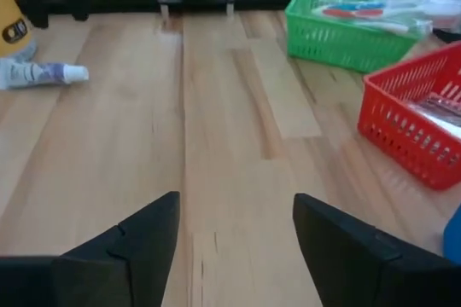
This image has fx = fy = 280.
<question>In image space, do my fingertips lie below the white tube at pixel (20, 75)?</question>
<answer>yes</answer>
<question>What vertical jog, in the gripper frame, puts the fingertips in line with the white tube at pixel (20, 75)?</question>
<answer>up by 0.031 meters</answer>
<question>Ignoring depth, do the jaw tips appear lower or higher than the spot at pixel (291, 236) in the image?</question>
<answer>higher</answer>
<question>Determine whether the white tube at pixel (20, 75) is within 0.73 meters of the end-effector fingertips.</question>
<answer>yes</answer>
